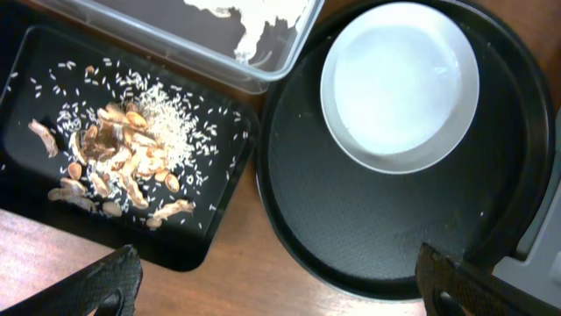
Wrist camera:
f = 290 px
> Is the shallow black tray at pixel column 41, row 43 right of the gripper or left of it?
left
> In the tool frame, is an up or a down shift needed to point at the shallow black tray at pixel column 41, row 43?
up
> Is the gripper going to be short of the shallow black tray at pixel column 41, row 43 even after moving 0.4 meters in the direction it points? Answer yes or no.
no
